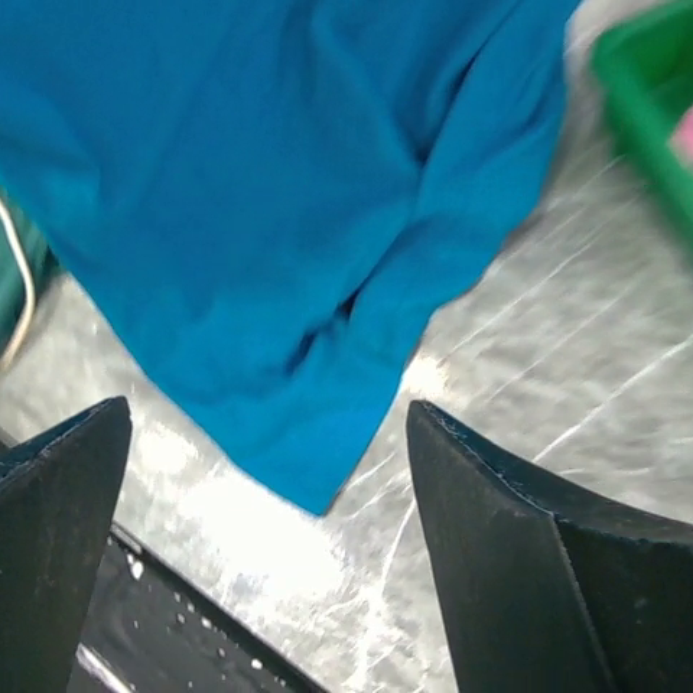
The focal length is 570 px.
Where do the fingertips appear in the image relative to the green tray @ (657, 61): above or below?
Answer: In the image, the fingertips are below the green tray @ (657, 61).
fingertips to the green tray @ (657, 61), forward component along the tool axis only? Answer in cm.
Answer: 24.4 cm in the pointing direction.
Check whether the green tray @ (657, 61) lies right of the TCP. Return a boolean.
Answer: true
